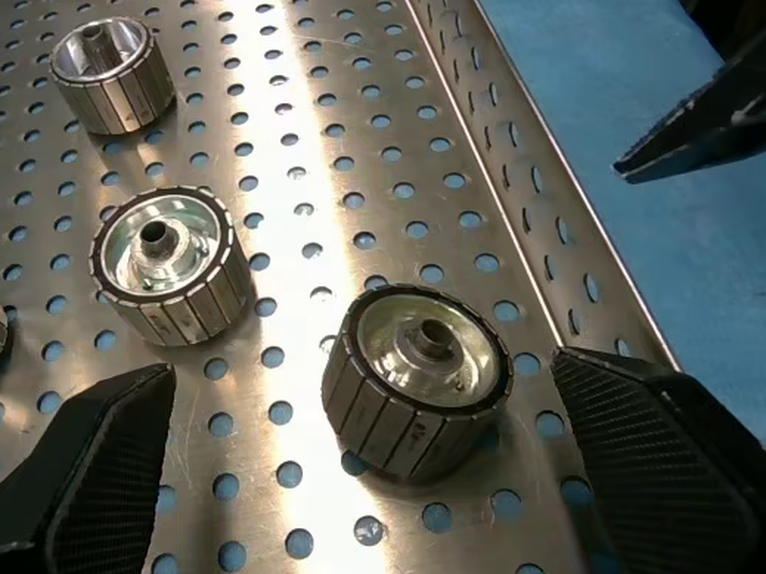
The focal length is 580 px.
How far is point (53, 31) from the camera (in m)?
0.226
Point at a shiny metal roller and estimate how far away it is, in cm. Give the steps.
Location: (108, 67)
Edge pixels: (65, 99), (160, 52)
Apparent size = sqrt((160 - 65)^2 + (99 - 52)^2) = 106 px
Actual size ≈ 3.3 cm
Depth = focal length * actual size / apparent size = 580 * 3.3 / 106 = 18.1 cm
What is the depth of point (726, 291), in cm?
14.8
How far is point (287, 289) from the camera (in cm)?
15.3
